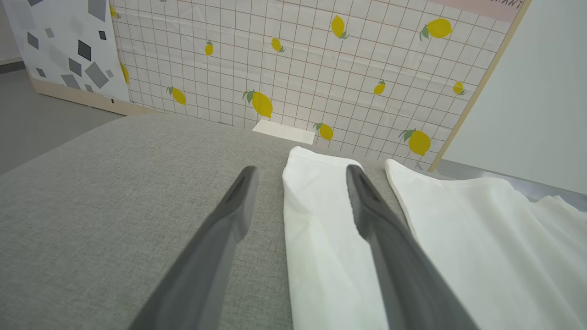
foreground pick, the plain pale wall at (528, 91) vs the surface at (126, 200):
surface at (126, 200)
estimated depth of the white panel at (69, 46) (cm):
82.4
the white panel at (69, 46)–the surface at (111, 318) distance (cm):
115.2
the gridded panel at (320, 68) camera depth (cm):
71.6
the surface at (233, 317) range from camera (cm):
13.3
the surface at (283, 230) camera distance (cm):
19.4
